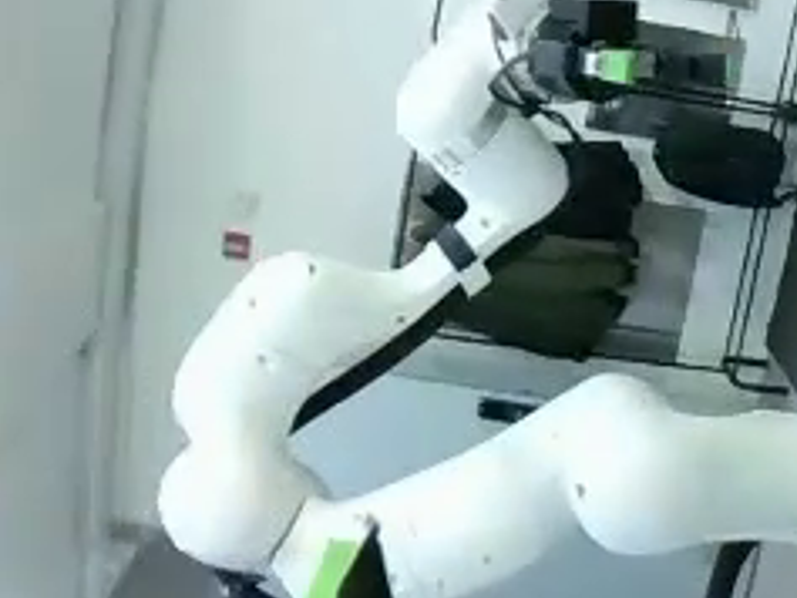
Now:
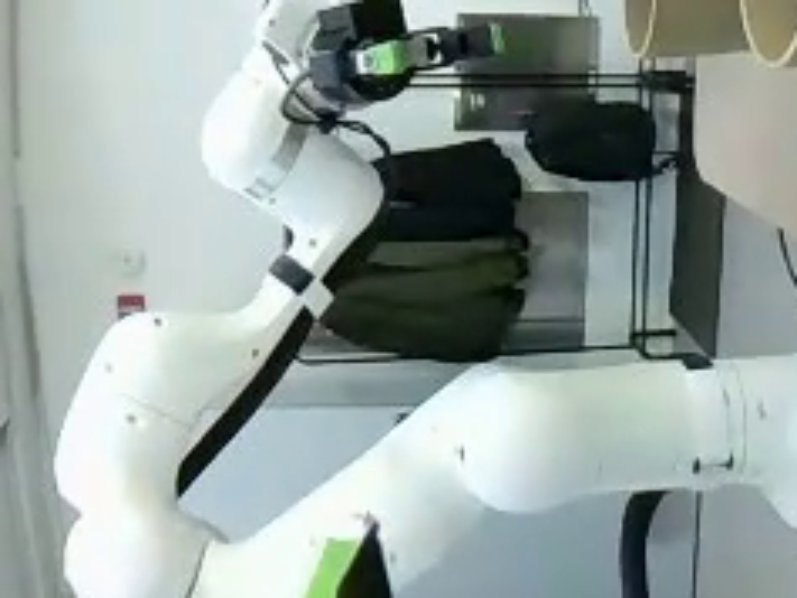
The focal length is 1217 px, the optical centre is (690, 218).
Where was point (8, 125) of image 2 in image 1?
[147, 47]
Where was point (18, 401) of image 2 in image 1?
[108, 319]
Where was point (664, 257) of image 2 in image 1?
[770, 288]
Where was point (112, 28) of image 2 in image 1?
out of view
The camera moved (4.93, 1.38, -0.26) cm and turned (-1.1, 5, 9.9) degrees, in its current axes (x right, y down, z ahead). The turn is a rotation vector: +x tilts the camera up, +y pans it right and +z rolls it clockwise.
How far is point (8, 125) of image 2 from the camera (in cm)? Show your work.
Same point in image 1: (147, 47)
Lens distortion: too large to triangulate
Depth ≈ 388.4 cm
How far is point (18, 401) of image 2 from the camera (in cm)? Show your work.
Same point in image 1: (108, 319)
Lens distortion: too large to triangulate
Depth ≈ 400.6 cm
